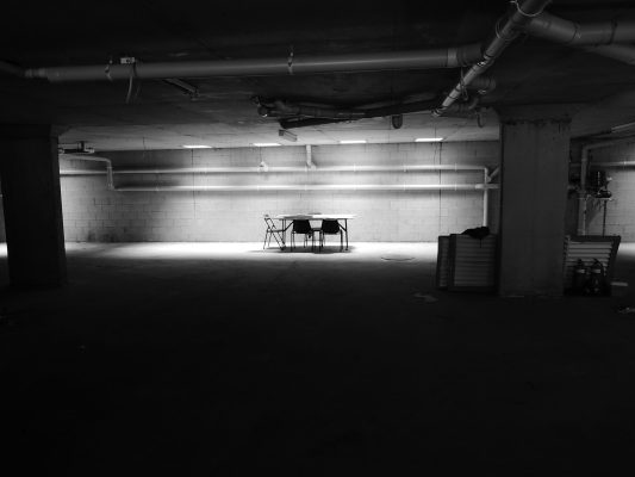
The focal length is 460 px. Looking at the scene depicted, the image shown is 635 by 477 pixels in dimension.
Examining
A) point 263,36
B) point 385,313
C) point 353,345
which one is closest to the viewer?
point 263,36

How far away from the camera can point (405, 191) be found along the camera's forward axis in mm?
11227

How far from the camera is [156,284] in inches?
267

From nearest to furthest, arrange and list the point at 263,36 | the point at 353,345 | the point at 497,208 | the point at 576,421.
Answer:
1. the point at 576,421
2. the point at 263,36
3. the point at 353,345
4. the point at 497,208

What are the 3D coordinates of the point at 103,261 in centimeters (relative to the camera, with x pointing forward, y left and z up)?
(895, 425, -46)

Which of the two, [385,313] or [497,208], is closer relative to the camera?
[385,313]

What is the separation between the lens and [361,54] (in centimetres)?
325

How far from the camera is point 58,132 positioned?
22.3 ft

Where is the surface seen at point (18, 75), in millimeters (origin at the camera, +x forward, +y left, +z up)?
(3542, 2350, 1277)

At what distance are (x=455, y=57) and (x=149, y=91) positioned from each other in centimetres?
319

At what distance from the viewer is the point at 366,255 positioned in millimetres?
9308

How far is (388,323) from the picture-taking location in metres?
4.70

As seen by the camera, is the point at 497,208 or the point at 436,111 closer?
the point at 436,111

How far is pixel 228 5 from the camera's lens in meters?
2.66

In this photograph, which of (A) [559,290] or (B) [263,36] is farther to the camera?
(A) [559,290]

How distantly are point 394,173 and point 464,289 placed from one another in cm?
556

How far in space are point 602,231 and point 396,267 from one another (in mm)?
6094

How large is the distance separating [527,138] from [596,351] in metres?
2.88

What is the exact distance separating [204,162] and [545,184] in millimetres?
8454

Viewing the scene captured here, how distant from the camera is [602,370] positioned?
3447mm

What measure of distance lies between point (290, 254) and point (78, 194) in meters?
6.74

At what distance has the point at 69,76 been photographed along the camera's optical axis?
345 cm

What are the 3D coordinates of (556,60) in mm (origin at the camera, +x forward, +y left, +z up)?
(3842, -1998, 1486)
